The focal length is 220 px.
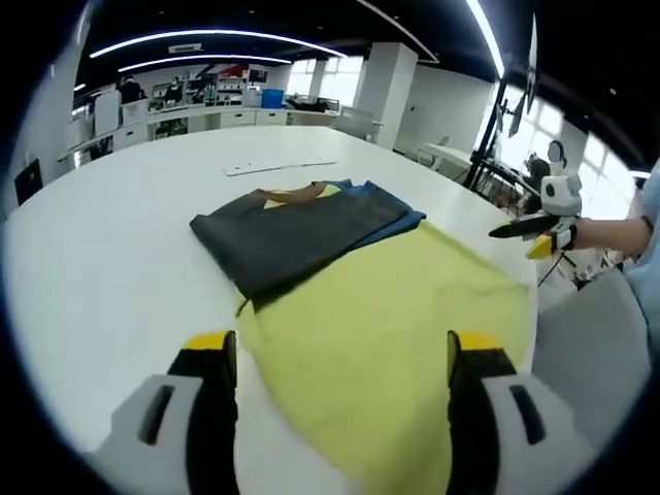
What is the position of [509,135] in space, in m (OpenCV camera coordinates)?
(1.467, -0.919, 1.269)

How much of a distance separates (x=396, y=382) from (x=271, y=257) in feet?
0.53

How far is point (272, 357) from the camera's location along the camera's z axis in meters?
0.14

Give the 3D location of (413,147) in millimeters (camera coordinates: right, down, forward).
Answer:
(1698, -2187, 4512)

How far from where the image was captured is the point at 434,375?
14.5cm

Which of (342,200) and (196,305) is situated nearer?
(196,305)

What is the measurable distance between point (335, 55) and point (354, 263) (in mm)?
6566

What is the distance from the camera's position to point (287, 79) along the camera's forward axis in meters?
5.55

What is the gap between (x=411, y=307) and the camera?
0.669 feet

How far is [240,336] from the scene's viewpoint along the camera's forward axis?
14.5cm

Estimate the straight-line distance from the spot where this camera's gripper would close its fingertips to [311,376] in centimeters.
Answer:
4.8

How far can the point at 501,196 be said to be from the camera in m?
1.58

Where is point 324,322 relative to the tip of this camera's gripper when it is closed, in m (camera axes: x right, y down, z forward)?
(-0.010, 0.016, 0.048)

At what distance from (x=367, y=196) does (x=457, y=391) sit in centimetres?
34.0

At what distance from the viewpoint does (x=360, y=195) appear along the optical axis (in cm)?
37.2

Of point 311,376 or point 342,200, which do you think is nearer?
point 311,376

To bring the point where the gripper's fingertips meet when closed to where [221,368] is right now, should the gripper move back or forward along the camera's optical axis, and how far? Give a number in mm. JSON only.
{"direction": "back", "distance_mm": 56}

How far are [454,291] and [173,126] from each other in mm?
4835

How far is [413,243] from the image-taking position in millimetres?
301

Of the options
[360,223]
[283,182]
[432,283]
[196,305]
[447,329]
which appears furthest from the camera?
[283,182]

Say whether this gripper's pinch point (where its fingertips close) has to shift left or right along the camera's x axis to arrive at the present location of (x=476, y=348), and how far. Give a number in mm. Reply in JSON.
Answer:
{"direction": "right", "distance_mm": 69}

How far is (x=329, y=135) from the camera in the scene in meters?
0.89

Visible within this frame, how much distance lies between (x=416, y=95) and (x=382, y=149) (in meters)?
4.59

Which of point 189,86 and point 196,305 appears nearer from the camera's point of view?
point 196,305

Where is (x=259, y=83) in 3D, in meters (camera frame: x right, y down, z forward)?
(-1.782, -3.529, 3.622)

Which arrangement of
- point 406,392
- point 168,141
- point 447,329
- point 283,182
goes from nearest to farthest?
point 406,392 < point 447,329 < point 283,182 < point 168,141

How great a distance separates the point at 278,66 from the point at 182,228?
793.3 centimetres
